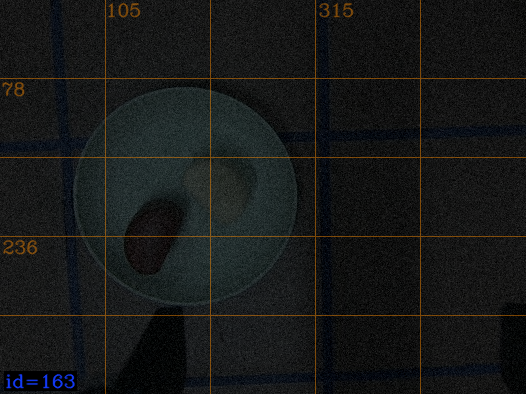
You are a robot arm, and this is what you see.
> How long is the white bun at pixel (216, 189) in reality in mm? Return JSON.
{"estimate_mm": 62}
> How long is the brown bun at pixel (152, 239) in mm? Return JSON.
{"estimate_mm": 64}
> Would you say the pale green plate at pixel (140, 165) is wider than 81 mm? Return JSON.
{"estimate": true}
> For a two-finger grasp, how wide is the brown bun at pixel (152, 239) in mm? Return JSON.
{"estimate_mm": 41}
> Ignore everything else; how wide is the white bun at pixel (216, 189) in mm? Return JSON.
{"estimate_mm": 42}
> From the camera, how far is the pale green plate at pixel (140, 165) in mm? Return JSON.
{"estimate_mm": 483}
